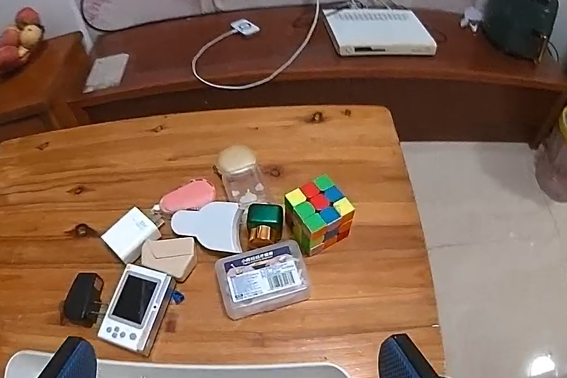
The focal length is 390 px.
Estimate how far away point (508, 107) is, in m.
1.034
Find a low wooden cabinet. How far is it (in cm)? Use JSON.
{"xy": [295, 84], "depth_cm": 102.4}
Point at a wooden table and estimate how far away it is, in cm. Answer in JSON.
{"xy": [44, 179], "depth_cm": 51.2}
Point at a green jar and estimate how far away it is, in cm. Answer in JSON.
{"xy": [264, 223], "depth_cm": 39.6}
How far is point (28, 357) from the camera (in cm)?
31.2
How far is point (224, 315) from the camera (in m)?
0.387
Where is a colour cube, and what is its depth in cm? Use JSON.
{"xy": [320, 213], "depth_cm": 37.3}
